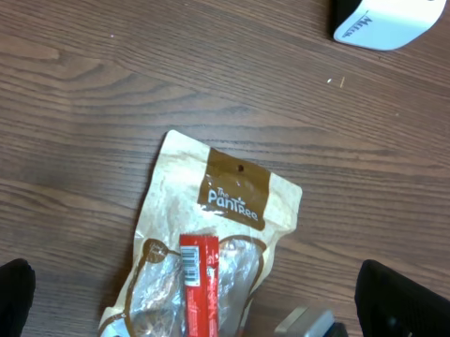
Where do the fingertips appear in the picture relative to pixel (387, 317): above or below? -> above
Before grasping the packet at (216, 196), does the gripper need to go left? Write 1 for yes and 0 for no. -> 0
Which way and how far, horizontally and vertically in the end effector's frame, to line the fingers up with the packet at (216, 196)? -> right: 23 millimeters, down: 74 millimeters
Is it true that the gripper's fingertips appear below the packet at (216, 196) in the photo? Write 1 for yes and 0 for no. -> 1
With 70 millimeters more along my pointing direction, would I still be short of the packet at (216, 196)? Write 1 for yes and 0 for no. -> 1
